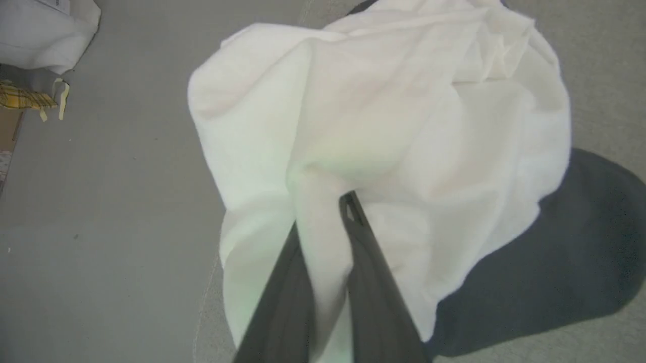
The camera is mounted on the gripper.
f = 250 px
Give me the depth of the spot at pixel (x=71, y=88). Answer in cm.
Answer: 85.1 cm
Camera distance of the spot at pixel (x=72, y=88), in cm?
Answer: 85.0 cm
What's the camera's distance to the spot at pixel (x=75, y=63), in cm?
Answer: 83.0 cm
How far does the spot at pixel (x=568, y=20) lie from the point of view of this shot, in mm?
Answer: 167 mm
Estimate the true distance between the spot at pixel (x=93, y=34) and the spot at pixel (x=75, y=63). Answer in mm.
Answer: 132 mm
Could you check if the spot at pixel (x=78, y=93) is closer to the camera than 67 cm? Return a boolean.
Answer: false
